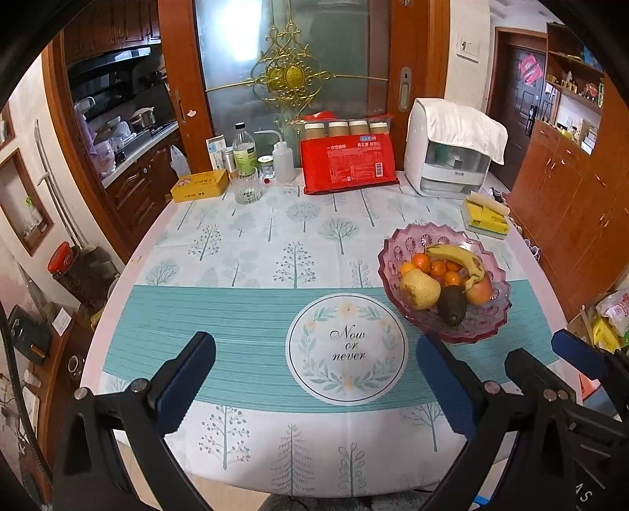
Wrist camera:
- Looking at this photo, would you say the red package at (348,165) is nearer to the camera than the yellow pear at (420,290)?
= No
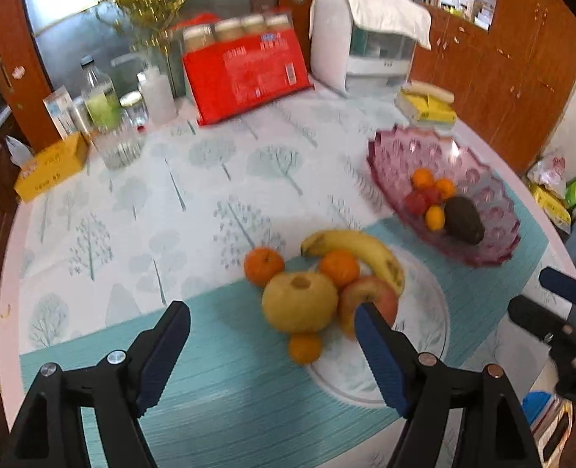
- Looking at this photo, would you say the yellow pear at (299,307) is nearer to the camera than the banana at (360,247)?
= Yes
